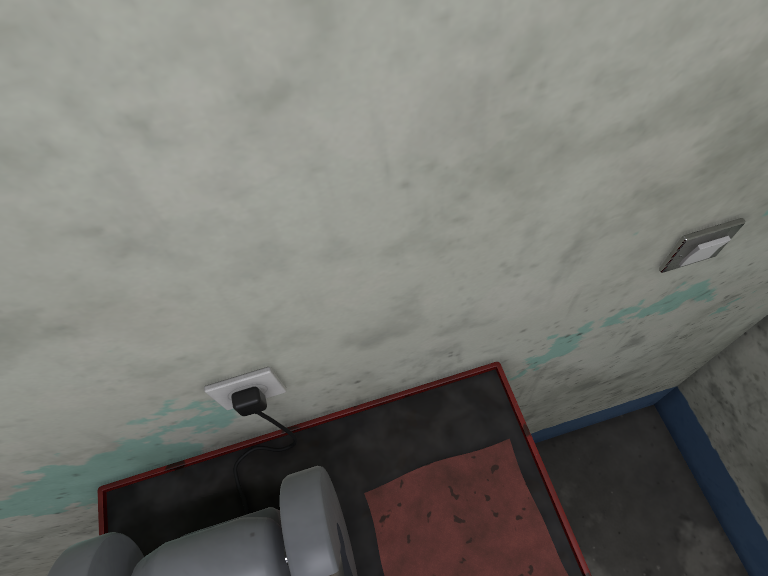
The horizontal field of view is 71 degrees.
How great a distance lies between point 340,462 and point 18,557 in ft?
2.508

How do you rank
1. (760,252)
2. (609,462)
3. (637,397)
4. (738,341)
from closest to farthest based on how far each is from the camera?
(760,252) < (738,341) < (637,397) < (609,462)

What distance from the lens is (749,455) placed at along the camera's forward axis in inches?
54.99

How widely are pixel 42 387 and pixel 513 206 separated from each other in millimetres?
506

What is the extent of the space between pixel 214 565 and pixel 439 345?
395 millimetres

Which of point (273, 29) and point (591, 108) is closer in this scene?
point (273, 29)

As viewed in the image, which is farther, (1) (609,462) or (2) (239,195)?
(1) (609,462)

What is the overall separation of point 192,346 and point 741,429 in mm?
1428

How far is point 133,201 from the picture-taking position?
0.374 meters

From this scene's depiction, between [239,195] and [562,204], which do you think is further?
[562,204]

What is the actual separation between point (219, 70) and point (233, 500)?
718mm

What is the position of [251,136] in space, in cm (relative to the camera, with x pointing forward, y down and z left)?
(35.6, -9.9, 8.7)

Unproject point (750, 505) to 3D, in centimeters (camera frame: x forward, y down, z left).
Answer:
(145.4, 58.4, -98.4)

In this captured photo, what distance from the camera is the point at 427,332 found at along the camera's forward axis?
2.369 feet

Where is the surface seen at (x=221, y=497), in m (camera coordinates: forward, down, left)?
(0.849, 0.328, 0.254)

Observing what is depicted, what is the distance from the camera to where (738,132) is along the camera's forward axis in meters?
0.524

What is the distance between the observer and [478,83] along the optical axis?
1.226ft

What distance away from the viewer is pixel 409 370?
32.61 inches

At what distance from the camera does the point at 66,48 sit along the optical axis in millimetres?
274

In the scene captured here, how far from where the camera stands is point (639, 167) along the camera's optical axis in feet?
1.726

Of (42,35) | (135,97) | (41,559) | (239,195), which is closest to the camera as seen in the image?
(42,35)

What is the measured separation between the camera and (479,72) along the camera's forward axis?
0.366 metres

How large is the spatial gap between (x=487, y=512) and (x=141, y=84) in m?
0.732
